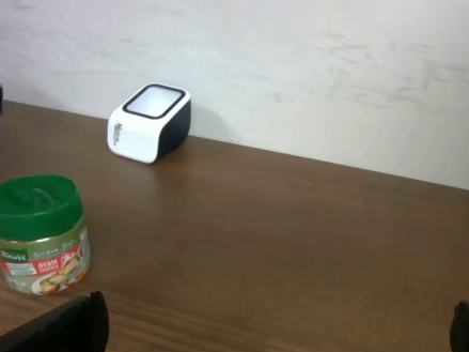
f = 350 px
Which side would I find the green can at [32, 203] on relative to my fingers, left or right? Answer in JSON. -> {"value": "left"}
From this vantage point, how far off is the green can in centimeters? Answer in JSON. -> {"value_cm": 26.7}
